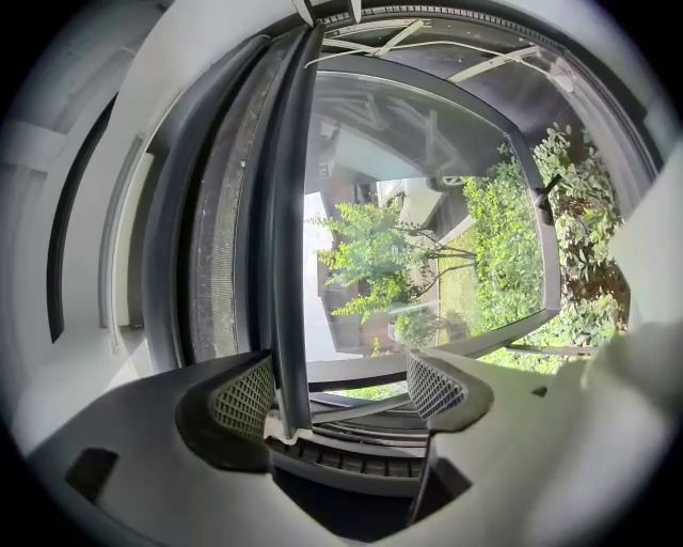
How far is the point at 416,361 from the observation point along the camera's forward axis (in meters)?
0.095

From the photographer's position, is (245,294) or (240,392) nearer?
(240,392)

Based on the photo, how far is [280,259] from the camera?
9.6cm

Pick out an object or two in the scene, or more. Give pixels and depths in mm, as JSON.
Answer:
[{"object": "bar", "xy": [290, 235], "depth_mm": 97}]

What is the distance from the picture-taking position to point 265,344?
0.100 metres

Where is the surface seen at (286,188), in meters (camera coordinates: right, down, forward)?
(-0.038, -0.056, 0.097)

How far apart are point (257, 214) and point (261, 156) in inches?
1.99

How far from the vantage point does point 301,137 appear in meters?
0.099

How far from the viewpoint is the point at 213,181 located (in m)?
0.132

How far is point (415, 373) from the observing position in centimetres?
9.5

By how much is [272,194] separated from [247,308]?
3.16 inches

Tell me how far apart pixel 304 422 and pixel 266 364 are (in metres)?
0.060

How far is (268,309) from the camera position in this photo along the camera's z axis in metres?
0.097

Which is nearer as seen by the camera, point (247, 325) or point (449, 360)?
point (449, 360)

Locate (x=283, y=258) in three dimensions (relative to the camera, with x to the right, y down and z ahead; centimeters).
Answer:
(-3.7, -0.9, 9.6)

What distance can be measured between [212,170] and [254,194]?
0.330ft

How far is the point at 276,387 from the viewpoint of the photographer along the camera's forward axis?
3.78 inches
